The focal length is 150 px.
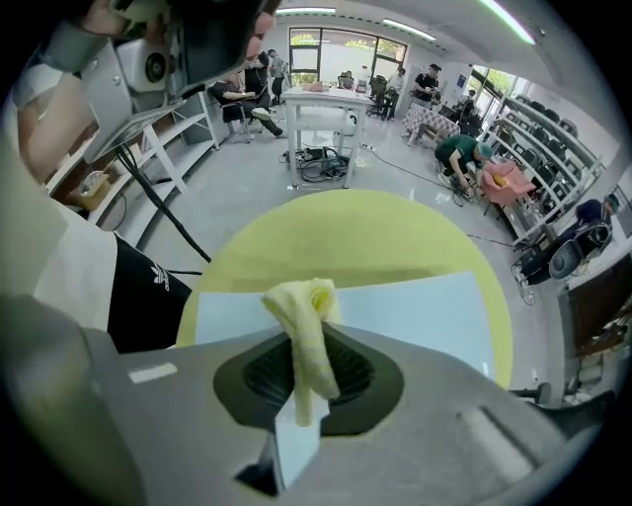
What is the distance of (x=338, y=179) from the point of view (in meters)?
1.453

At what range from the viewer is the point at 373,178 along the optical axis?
4.963 feet

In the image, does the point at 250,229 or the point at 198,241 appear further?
the point at 198,241

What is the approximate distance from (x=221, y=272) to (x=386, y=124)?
452.8cm

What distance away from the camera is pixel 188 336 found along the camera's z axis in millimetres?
143

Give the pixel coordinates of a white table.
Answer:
(325, 108)

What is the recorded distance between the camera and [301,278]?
0.193m

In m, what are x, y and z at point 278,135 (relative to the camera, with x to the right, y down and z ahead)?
(-0.476, -1.666, 1.881)

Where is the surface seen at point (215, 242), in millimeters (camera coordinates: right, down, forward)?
(-751, -46, 1062)

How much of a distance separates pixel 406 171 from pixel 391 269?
2.134m

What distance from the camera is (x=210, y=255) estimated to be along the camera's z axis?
1.007 meters

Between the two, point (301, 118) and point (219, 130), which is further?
point (219, 130)

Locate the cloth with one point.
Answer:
[308,336]

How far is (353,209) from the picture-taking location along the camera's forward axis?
0.256 metres

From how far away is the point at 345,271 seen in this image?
0.655 feet

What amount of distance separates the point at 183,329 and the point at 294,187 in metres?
1.412

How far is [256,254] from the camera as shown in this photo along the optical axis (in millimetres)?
206

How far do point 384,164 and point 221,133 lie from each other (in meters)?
2.536

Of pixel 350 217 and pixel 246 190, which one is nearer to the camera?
pixel 350 217
